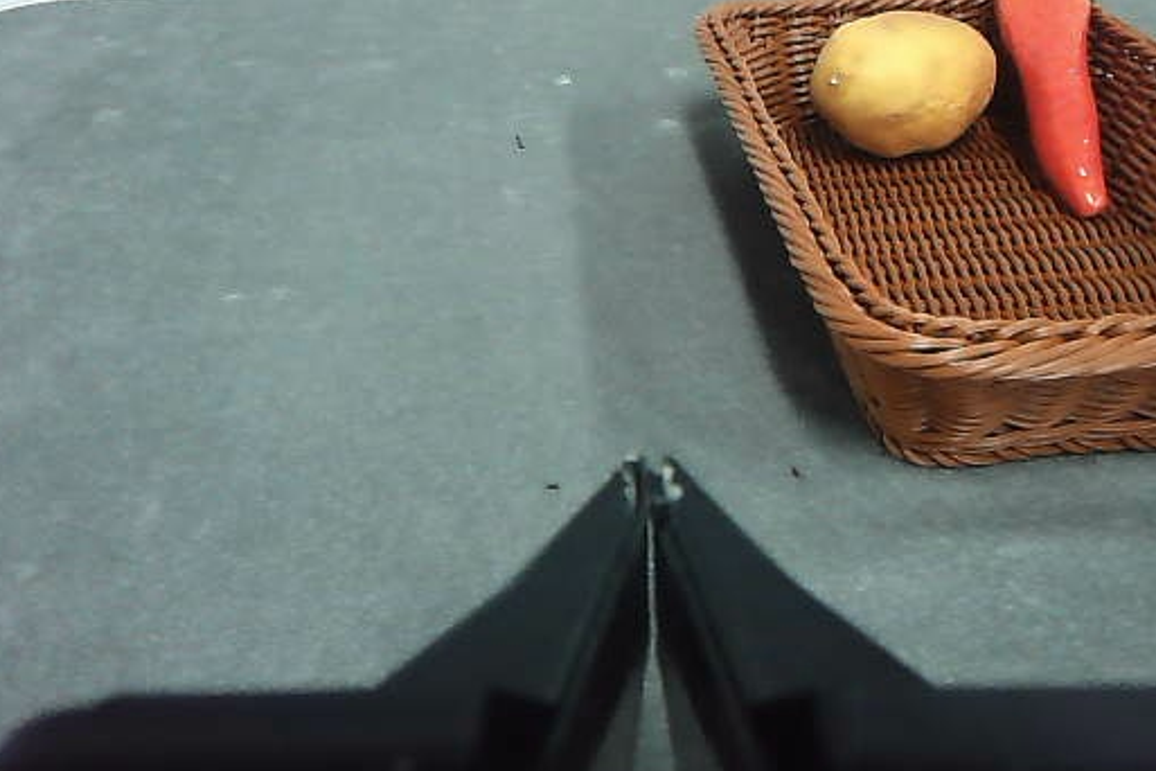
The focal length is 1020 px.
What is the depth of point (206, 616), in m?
0.267
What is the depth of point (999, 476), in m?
0.311
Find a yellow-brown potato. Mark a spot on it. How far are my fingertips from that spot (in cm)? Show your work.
Where the fingertips would meet: at (649, 492), depth ≈ 13.3 cm
Yellow-brown potato: at (900, 80), depth ≈ 43.2 cm
Ahead = object depth − fingertip depth = 43.2 − 13.3 = 29.9 cm
Right of the fingertips ≈ 10.6 cm
Down from the fingertips ≈ -11.4 cm
Total distance = √(ahead² + right² + down²) = √(29.9² + 10.6² + (-11.4)²) = 33.7 cm
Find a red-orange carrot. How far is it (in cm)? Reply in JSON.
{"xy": [1042, 3], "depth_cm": 45.9}
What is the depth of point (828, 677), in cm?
7.9
